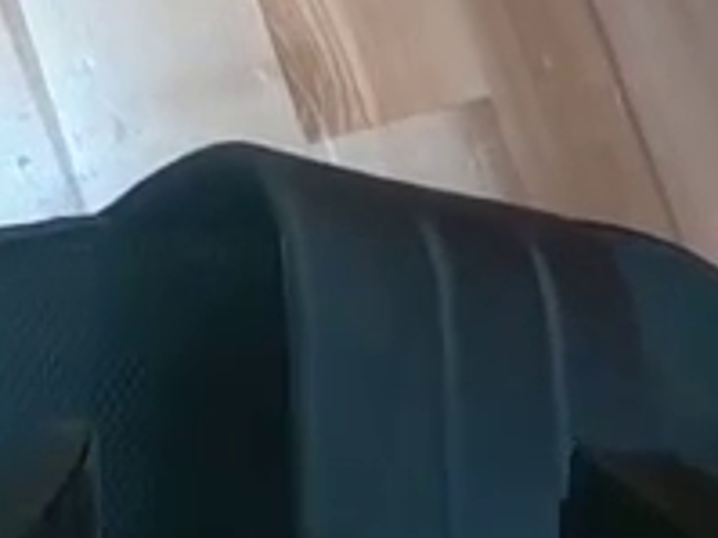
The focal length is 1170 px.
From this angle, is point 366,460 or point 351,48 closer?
point 366,460

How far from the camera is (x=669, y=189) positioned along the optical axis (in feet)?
0.83

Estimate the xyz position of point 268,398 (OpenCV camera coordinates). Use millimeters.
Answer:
(-12, 16, 145)

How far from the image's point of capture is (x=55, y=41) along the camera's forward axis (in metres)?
0.19

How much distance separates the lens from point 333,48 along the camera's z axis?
21.7 cm

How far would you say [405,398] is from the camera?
0.15m

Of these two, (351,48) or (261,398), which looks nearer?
(261,398)

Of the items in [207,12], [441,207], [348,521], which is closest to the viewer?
[348,521]

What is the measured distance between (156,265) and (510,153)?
0.323ft

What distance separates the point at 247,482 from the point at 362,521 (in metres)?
0.02

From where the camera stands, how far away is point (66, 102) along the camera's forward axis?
0.19 m

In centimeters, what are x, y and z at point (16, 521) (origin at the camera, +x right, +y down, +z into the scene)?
(-2.4, 1.7, 7.8)

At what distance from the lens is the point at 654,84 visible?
25.6 centimetres

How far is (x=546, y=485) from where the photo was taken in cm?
16.3

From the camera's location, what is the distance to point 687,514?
0.09 m

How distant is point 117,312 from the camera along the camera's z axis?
15.5 cm

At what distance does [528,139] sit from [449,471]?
0.335 feet

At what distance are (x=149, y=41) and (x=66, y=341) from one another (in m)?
0.07

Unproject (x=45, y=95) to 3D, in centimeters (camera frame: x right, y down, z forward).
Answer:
(-5.2, -2.8, 18.6)

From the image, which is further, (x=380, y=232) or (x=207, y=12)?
(x=207, y=12)

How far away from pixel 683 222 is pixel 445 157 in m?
0.06

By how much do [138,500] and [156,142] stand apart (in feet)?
0.22

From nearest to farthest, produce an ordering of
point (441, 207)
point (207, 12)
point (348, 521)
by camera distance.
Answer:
point (348, 521)
point (441, 207)
point (207, 12)
